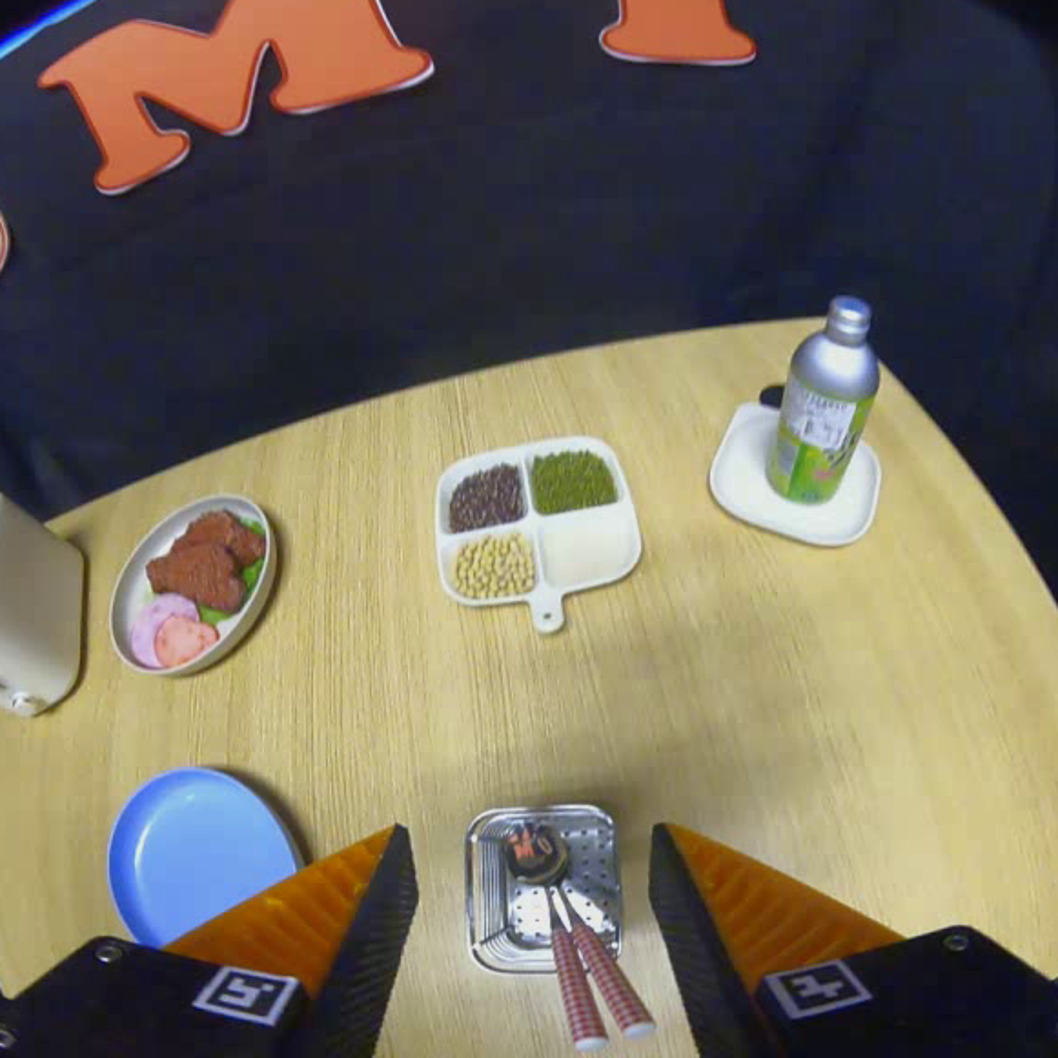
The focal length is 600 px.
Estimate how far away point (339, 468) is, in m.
0.57
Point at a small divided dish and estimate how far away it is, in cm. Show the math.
Pixel: (583, 543)
Opposite edges: (437, 558), (635, 518)
Span in pixels = √((635 − 437)² + (558 − 518)²) = 202 px
Physical span ≈ 15.7 cm
Distance = focal length × physical span / span in pixels = 600 × 15.7 / 202 = 46.6 cm
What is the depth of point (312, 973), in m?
0.08
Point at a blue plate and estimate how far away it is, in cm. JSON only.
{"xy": [203, 847], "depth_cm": 37.2}
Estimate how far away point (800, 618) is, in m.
0.39
